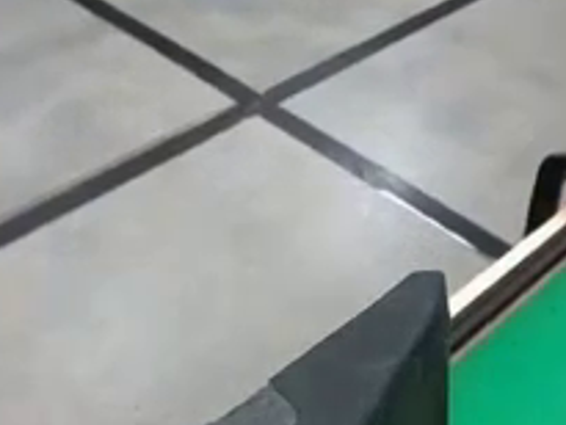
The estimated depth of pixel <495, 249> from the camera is 2047 mm.
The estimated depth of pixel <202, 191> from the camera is 2249 mm.
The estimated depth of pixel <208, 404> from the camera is 1751 mm.
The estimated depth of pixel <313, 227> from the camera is 2128 mm.
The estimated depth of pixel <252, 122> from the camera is 2461 mm.
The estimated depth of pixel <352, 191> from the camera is 2233 mm.
